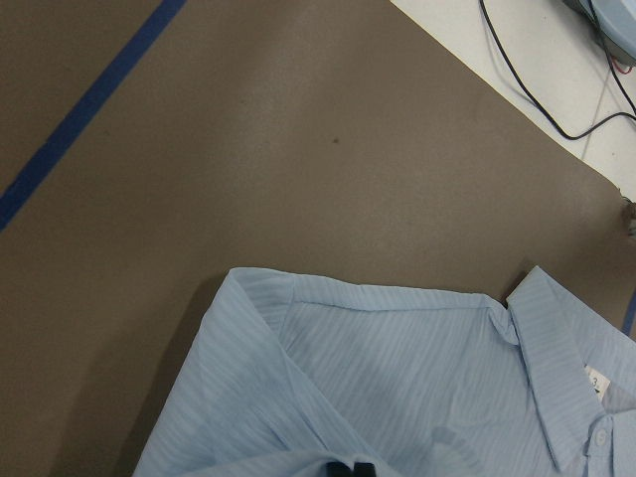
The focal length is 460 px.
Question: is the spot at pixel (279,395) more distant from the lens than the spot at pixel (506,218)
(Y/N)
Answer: N

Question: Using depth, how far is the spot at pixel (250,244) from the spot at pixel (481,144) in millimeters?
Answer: approx 188 millimetres

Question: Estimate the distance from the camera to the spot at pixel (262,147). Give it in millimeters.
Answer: Close to 267 millimetres.

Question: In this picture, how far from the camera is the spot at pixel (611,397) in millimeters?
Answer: Approximately 344 millimetres.

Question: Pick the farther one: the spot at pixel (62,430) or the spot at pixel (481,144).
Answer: The spot at pixel (481,144) is farther.

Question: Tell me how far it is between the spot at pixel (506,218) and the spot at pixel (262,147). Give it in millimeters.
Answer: They're about 183 millimetres apart.

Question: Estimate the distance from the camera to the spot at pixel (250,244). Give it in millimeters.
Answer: It's roughly 255 millimetres from the lens.

